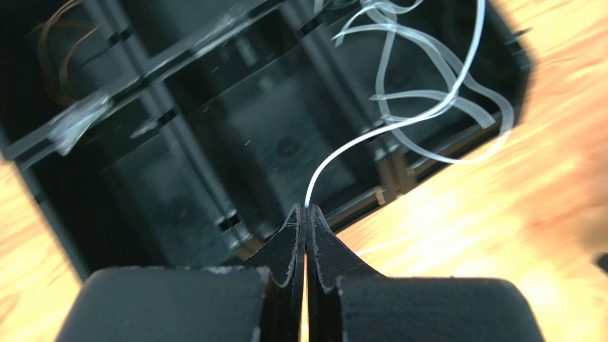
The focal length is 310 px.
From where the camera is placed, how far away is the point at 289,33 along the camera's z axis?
0.234 metres

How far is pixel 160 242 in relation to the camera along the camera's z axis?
0.302 meters

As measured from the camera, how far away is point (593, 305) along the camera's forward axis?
11.11 inches

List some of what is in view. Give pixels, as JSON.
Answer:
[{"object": "white cable", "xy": [422, 116]}]

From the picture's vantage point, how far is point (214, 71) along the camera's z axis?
0.253 meters

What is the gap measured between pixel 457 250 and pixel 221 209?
0.219 meters

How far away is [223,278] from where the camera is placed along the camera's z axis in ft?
0.106

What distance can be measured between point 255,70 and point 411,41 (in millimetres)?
149

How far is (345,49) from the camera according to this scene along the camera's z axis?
11.45 inches

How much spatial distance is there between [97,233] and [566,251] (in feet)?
1.371

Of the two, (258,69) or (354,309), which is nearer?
(354,309)

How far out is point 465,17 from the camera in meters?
0.235

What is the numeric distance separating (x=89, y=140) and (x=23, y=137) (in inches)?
1.53

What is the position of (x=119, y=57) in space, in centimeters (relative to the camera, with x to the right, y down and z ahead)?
(-13.4, -8.3, 21.7)

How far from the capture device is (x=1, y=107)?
0.768 ft

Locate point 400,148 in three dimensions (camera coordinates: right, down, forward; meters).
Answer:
(0.065, -0.018, 0.217)

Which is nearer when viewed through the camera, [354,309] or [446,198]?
[354,309]

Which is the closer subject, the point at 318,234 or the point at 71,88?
the point at 318,234
